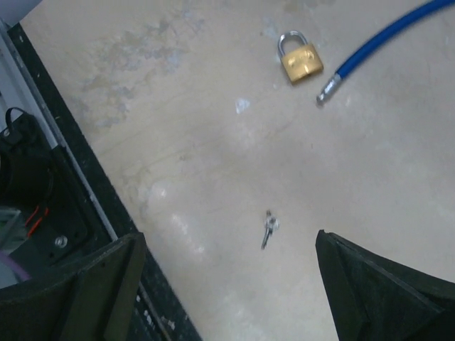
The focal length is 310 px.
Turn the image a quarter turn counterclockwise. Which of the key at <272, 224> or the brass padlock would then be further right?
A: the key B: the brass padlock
A: the key

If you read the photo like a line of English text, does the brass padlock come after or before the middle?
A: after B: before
A: after

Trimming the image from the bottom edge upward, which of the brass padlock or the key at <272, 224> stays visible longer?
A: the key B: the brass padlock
B: the brass padlock

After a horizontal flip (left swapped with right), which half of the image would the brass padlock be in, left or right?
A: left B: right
A: left

